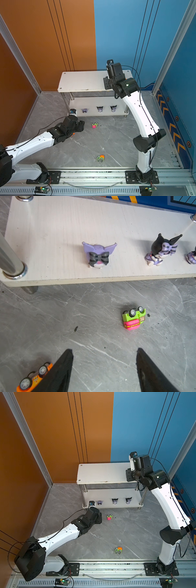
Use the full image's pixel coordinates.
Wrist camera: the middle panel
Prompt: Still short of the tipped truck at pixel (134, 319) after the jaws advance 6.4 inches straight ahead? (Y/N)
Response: N

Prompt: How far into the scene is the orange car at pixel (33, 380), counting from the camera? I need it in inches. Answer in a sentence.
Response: In camera coordinates, the orange car at pixel (33, 380) has a depth of 6.0 inches.

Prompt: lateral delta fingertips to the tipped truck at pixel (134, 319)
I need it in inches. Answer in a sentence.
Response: With respect to the gripper tips, the lateral displacement of the tipped truck at pixel (134, 319) is 2.4 inches to the right.

